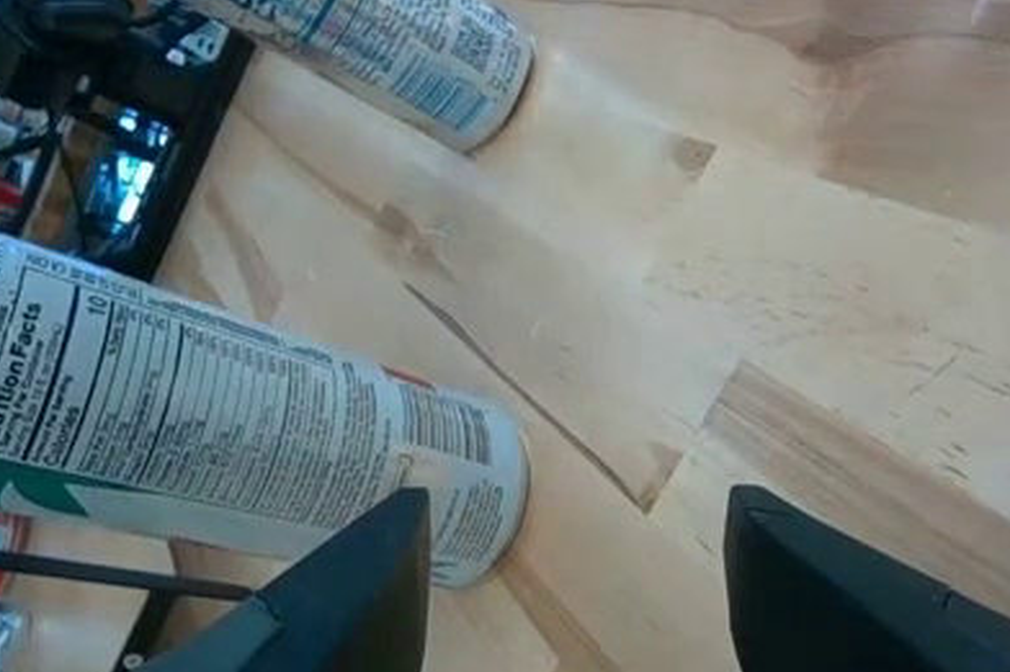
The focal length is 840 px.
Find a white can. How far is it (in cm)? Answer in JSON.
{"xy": [68, 395], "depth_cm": 16.6}
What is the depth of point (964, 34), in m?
0.175
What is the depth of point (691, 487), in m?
0.199
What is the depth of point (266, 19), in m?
0.267
